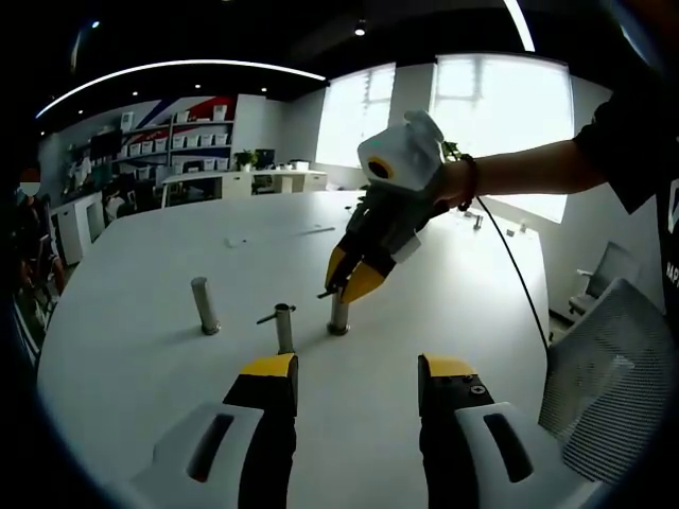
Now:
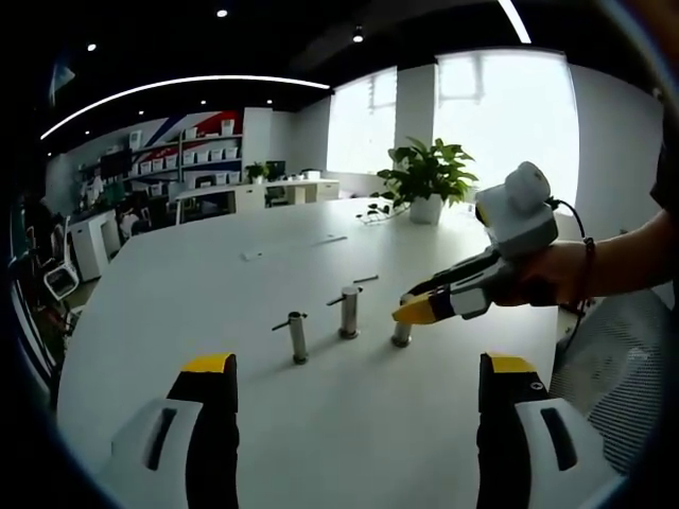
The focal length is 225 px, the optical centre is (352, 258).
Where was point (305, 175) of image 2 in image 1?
[293, 165]
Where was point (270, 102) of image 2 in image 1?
[264, 90]
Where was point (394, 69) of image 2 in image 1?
[392, 65]
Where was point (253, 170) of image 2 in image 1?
[241, 157]
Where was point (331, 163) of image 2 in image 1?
[320, 155]
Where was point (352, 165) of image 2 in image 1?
[342, 158]
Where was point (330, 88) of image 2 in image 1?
[326, 80]
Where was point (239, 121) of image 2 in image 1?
[231, 107]
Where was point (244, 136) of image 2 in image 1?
[235, 122]
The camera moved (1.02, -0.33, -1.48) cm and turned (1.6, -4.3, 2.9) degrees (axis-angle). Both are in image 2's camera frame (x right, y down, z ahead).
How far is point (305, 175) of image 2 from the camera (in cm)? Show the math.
Same point in image 1: (293, 165)
Lens distortion: too large to triangulate
Depth by eye ~ 390.4 cm
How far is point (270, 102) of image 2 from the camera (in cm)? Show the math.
Same point in image 1: (264, 90)
Lens distortion: too large to triangulate
Depth by eye ~ 436.7 cm
